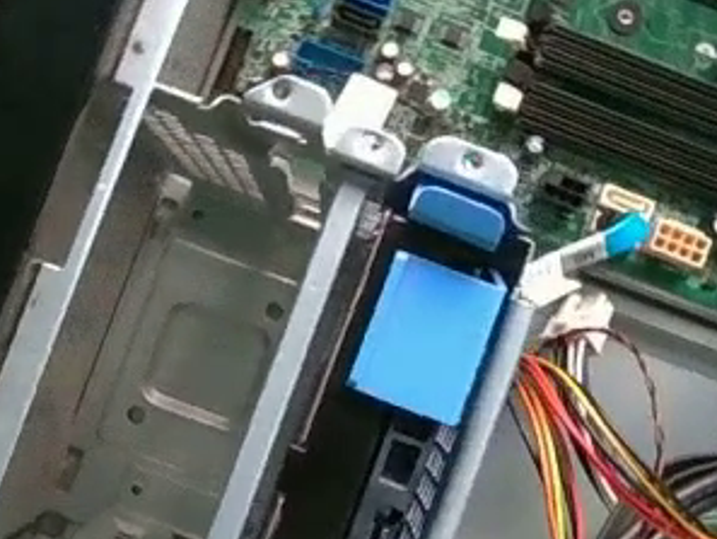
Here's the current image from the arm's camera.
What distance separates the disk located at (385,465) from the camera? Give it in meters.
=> 0.173
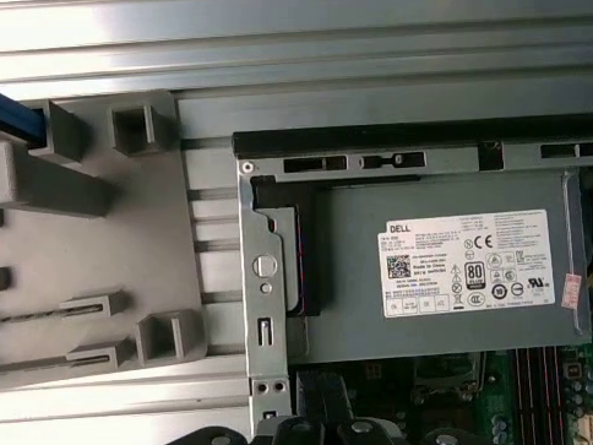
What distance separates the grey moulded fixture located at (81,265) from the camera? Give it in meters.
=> 0.361
